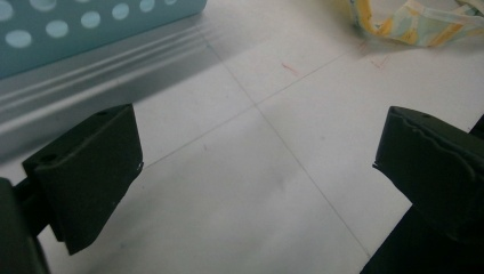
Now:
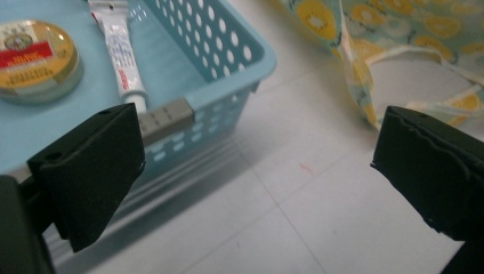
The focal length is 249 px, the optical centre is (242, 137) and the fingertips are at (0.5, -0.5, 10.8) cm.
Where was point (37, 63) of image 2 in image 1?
out of view
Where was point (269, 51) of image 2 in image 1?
out of view
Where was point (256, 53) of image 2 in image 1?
out of view
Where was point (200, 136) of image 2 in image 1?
[152, 3]
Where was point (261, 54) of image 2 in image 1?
out of view
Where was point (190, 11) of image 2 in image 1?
out of view
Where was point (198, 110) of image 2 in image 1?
out of view
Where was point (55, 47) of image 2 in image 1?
out of view
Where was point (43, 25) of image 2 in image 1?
out of view
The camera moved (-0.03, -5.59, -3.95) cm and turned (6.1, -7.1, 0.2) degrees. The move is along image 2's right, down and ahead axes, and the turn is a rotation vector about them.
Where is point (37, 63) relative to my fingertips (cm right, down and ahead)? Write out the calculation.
Same point in image 1: out of view, so can't triangulate
Estimated depth ≈ 18.6 cm
Right of the camera ≈ -15.5 cm
Down from the camera ≈ -5.6 cm
From the fingertips = (right, down, depth) - fingertips = (-15.5, -5.6, 18.6) - (0.5, -0.5, 10.8) = (-16.0, -5.1, 7.8) cm
Between the fingers? no
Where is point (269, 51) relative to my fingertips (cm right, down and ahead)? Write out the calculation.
Same point in image 1: out of view, so can't triangulate
Estimated depth ≈ 15.0 cm
Right of the camera = (x - centre x) × depth / focal length = (269 - 242) × 15.0 / 249 = 1.6 cm
Down from the camera = (y - centre y) × depth / focal length = (51 - 137) × 15.0 / 249 = -5.2 cm
From the fingertips = (right, down, depth) - fingertips = (1.6, -5.2, 15.0) - (0.5, -0.5, 10.8) = (1.1, -4.7, 4.2) cm
Between the fingers? no
